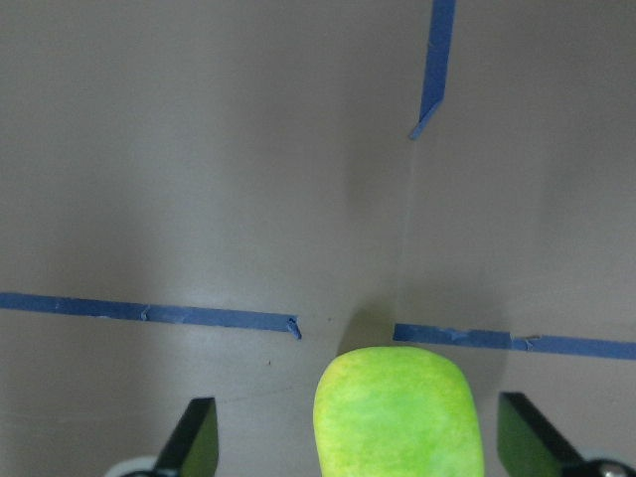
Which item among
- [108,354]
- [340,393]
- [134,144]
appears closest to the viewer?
[340,393]

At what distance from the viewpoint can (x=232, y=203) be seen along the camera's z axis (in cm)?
23.1

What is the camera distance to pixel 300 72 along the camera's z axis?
21.3cm

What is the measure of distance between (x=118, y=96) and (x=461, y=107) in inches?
6.38

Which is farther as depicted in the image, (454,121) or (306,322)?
(306,322)

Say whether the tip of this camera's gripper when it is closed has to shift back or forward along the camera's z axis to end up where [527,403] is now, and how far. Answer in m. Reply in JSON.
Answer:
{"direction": "back", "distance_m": 0.026}

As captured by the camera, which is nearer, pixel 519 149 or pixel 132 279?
pixel 519 149

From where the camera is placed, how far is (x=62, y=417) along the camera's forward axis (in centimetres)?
26.9

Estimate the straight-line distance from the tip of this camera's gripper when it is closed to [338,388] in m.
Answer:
0.046

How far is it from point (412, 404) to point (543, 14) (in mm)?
179

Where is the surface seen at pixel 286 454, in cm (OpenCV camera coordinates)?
(-1.9, 12.4, 26.5)

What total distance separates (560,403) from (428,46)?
0.644 ft

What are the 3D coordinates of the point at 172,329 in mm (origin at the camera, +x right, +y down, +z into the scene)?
(-80, 49, 250)

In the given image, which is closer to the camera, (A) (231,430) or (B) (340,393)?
(B) (340,393)

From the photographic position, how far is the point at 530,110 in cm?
21.1

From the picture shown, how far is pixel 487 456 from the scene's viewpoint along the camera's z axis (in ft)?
0.847

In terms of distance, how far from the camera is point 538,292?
23.2 centimetres

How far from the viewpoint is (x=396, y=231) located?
0.229 meters

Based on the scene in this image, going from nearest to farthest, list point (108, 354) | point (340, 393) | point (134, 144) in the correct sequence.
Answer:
point (340, 393)
point (134, 144)
point (108, 354)

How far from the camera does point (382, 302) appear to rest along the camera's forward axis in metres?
0.238

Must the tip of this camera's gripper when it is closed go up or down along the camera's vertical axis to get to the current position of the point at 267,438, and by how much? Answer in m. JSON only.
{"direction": "down", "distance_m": 0.056}

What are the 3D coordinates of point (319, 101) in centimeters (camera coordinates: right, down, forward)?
(0.0, -6.4, 21.6)

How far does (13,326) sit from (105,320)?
0.179 ft

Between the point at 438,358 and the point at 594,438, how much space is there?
11.5 centimetres

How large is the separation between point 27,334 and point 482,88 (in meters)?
0.270

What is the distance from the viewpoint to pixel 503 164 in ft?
0.715

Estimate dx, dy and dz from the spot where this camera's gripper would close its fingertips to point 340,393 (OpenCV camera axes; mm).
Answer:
(-3, 11, 44)
